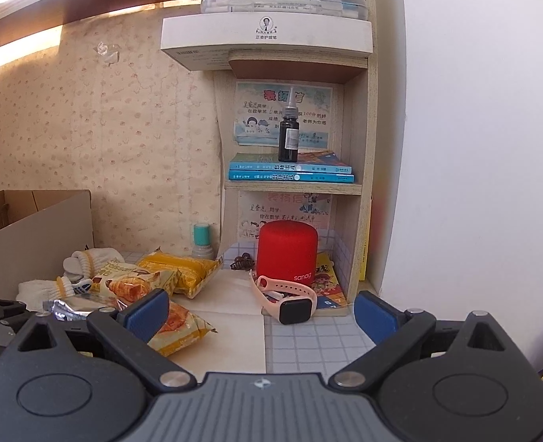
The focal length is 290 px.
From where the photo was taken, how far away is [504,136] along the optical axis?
0.19 metres

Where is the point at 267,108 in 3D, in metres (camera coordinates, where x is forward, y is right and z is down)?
(0.417, -0.005, -0.166)

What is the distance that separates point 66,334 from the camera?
6.5 cm

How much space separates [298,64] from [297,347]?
1.031ft

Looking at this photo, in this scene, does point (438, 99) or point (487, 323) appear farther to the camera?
point (438, 99)

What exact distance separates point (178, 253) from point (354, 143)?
345mm

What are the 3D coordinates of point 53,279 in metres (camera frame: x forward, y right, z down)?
(0.317, -0.295, 0.079)

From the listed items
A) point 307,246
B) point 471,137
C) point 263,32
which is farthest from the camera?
point 307,246

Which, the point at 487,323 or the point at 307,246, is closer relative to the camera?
the point at 487,323

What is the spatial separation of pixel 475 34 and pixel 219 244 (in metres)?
0.47

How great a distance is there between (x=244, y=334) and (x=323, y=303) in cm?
10.6

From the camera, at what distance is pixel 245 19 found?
0.856 ft

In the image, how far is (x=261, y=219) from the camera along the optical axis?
46.3cm

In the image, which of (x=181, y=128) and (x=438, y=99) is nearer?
(x=438, y=99)

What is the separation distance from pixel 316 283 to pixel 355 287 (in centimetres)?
5.7

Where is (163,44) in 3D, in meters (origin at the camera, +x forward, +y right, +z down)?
(0.267, -0.117, -0.193)

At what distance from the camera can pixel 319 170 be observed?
339 millimetres

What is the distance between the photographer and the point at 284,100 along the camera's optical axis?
1.360 feet

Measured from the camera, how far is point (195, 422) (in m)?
0.04

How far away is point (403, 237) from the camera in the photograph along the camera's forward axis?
347 mm

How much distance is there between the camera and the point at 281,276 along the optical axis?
1.187 feet

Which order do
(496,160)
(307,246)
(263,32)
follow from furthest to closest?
(307,246), (263,32), (496,160)

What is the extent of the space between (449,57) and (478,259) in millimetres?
207
